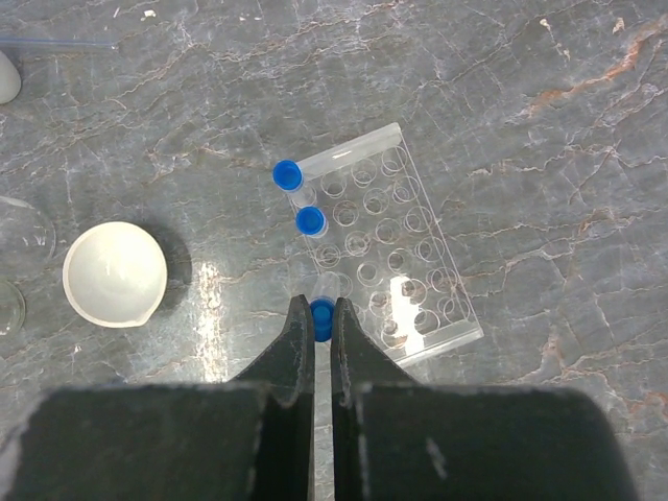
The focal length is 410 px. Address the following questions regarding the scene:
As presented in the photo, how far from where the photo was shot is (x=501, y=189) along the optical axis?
0.873 feet

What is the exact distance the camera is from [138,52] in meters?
0.277

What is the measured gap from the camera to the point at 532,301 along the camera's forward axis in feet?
0.865

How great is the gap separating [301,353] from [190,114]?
0.761ft

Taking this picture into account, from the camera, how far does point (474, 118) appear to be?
0.879ft

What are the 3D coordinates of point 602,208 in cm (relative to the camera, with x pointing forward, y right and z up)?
(26.4, 17.7, 2.8)

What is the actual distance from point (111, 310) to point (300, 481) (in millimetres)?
235

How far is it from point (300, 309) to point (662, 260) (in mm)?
260

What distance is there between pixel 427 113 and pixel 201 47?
15.9 cm

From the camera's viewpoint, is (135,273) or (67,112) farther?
(67,112)

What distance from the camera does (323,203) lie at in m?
0.269

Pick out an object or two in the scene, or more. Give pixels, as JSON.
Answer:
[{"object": "clear rack", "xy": [402, 262]}]

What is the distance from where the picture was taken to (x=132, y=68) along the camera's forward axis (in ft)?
0.907

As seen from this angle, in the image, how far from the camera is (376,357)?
0.300 ft

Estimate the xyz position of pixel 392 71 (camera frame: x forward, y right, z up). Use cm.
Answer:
(27.1, 4.1, 12.0)

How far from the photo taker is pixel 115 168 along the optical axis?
27.5 cm
